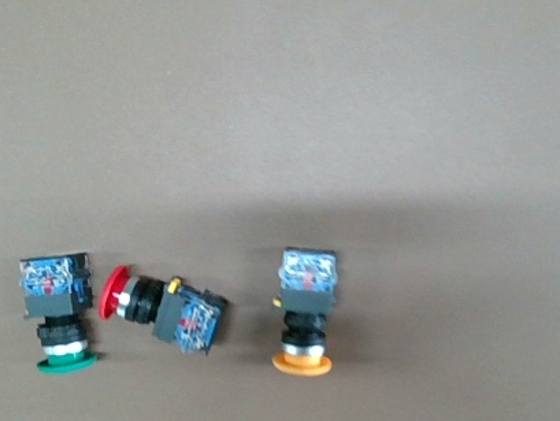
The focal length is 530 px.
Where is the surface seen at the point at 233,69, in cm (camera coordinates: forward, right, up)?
(35.5, -3.0, 9.1)

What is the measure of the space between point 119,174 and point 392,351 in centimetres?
22.3

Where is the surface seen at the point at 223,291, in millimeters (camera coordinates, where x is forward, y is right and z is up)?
(367, -39, -57)

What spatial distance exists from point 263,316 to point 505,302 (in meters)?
0.165

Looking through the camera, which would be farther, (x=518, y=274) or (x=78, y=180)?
(x=78, y=180)

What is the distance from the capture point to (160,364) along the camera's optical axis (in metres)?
0.375

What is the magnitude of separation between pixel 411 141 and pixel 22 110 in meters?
0.263

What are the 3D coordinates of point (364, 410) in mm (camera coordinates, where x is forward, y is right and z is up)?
(363, 60, -142)

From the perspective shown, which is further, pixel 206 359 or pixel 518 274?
pixel 206 359

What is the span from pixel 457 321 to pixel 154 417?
0.228m

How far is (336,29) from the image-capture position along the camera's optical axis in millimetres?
347

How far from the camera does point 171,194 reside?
0.365 meters

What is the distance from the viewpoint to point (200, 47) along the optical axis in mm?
356

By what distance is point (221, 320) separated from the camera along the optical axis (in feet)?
1.196

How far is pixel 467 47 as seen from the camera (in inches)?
13.40

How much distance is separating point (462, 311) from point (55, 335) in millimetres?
274

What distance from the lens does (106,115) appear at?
14.38 inches

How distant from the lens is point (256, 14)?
351 mm

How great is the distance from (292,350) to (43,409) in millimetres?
198

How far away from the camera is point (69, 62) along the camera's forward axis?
36.5 cm
